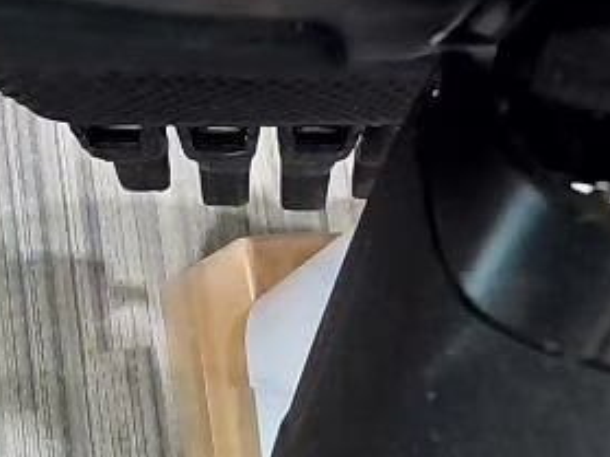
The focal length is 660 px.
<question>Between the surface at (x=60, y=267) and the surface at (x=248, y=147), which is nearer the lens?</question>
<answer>surface at (x=248, y=147)</answer>
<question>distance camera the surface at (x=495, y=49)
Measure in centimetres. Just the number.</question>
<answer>6.4</answer>
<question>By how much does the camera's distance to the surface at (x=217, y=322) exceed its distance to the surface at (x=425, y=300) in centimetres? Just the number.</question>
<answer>54.8</answer>
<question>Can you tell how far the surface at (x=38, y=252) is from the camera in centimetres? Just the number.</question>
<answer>58.8</answer>
